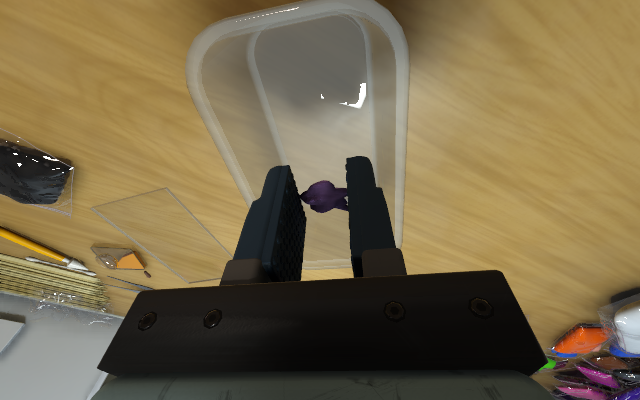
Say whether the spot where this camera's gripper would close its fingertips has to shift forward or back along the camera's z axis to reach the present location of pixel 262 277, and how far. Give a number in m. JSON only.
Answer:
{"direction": "back", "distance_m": 0.049}

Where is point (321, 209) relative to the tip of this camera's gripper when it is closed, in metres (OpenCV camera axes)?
(-0.001, 0.009, -0.002)

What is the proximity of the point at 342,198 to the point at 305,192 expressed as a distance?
18 millimetres

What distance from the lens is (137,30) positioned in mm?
150

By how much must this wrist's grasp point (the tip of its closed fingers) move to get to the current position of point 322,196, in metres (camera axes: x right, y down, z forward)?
(-0.001, 0.002, -0.007)

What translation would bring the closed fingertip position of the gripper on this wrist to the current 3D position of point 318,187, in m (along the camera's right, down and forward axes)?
(-0.003, -0.002, -0.007)

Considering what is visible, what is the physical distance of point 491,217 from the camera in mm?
239

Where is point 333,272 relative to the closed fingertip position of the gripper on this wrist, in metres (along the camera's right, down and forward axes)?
(0.014, 0.090, 0.185)

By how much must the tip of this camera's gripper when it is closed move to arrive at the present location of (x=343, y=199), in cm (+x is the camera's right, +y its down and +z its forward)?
(0.9, 0.4, -0.3)

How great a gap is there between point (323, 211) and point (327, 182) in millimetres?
15

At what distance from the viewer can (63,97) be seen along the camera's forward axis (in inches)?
7.08

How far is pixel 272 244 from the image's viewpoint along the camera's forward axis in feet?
0.29

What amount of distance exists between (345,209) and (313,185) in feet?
0.07

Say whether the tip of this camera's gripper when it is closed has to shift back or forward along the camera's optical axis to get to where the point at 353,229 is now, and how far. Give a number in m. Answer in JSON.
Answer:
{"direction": "back", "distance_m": 0.045}

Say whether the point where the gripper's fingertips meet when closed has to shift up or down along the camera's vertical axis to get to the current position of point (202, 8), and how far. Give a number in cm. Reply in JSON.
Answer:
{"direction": "up", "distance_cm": 9.7}

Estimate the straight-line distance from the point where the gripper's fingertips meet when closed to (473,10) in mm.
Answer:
120

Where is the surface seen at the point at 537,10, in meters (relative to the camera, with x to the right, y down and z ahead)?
(0.110, -0.096, 0.135)

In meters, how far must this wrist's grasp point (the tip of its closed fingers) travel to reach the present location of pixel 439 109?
0.10

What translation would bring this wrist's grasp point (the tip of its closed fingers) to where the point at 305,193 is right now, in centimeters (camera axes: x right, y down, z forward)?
(-0.9, 0.1, -0.2)

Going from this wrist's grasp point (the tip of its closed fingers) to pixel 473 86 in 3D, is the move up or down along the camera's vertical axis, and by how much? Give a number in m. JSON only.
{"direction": "up", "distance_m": 0.065}
